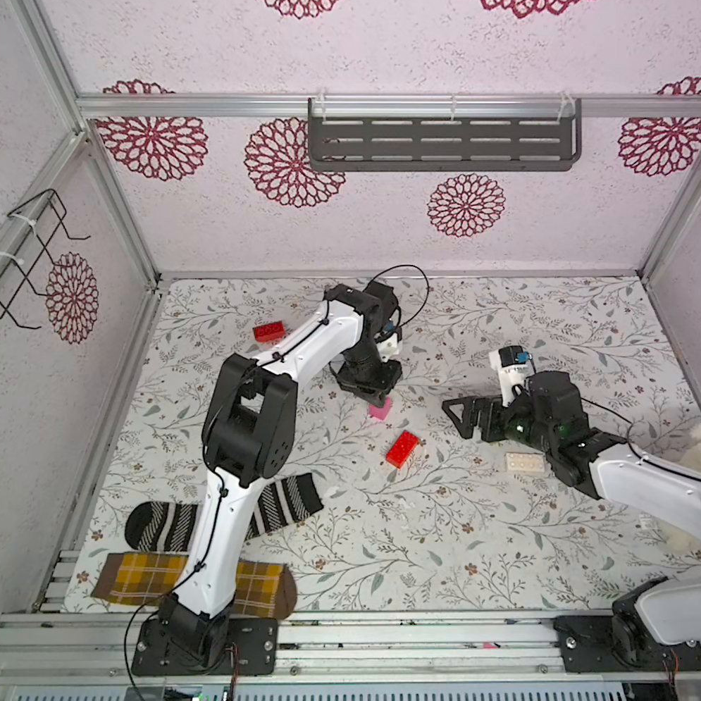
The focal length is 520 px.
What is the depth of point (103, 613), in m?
0.79
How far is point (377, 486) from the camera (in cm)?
91.7
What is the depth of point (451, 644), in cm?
76.9
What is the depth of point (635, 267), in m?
1.28
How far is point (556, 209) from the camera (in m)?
1.16
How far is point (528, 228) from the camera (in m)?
1.20
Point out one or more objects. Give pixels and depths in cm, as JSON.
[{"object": "red flat lego brick", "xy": [406, 444], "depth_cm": 94.6}, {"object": "yellow brown plaid sock", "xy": [263, 590], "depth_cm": 80.4}, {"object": "cream lego plate", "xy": [513, 461], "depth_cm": 92.4}]
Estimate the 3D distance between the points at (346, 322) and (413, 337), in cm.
43.9
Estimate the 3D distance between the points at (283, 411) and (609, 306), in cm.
88.2
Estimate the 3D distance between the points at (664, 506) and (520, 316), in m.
0.65
